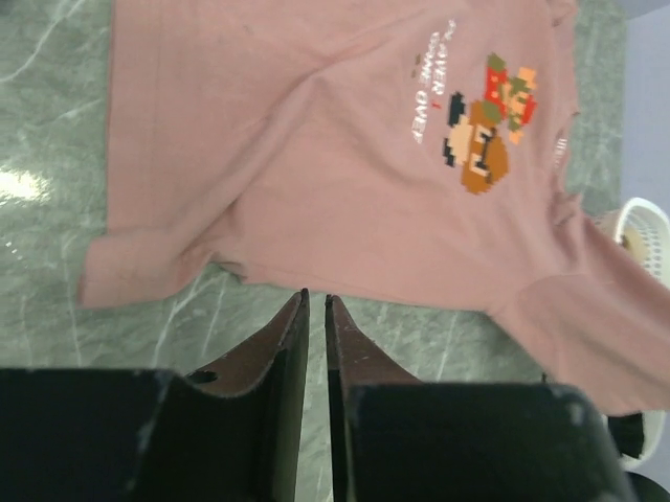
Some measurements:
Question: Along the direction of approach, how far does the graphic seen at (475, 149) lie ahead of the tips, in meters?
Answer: 0.305 meters

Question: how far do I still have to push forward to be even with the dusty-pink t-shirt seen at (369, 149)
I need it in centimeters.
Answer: 22.5 centimeters

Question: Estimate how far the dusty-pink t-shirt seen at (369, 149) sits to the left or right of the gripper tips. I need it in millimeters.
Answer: 35 millimeters to the right

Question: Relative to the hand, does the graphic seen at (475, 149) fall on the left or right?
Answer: right

